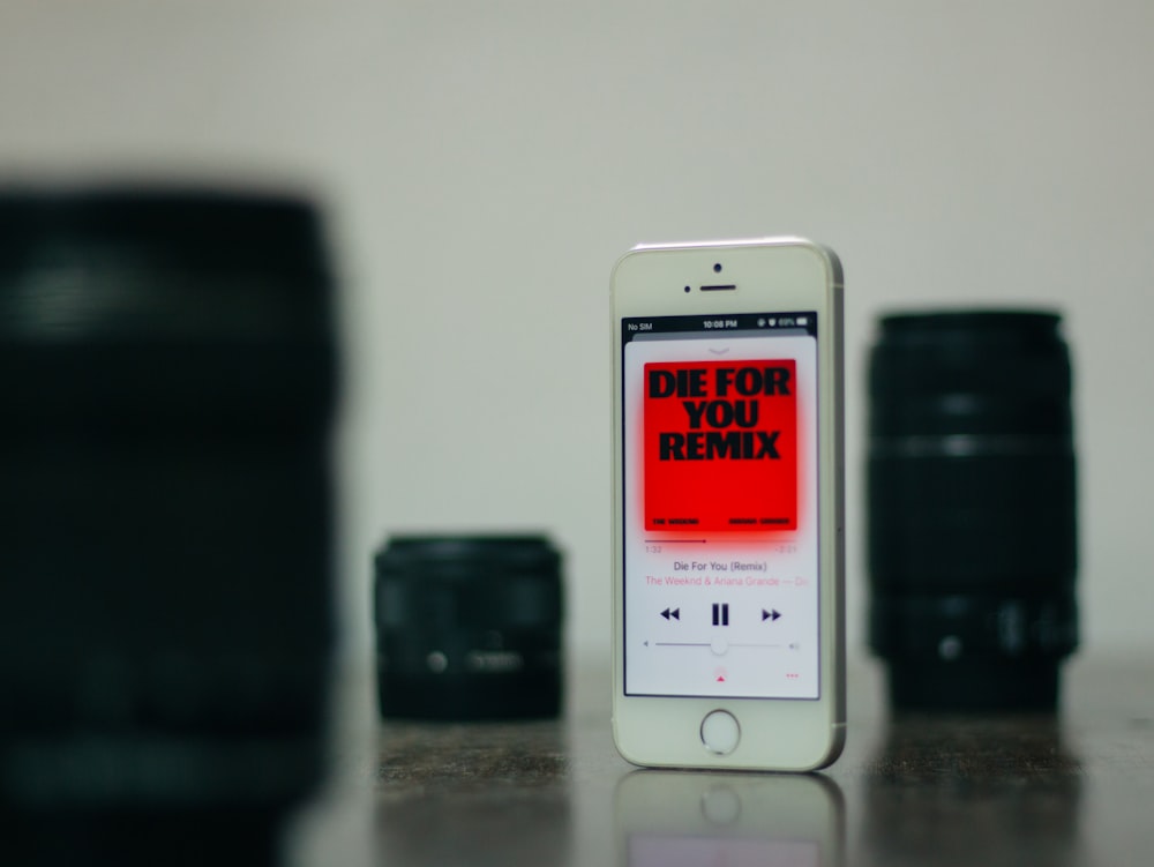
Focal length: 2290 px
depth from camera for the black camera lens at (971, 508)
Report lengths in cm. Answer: Depth: 66.5 centimeters.
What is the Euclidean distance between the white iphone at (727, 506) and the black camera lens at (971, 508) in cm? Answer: 13.1 centimeters or so.
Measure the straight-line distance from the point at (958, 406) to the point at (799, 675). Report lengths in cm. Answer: About 15.0 centimeters, straight-line.
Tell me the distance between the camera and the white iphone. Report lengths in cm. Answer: 56.0 centimeters.
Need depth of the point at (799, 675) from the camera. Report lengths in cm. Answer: Maybe 54.5 centimeters.
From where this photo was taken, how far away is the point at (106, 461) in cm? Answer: I'd estimate 55.9 centimeters.
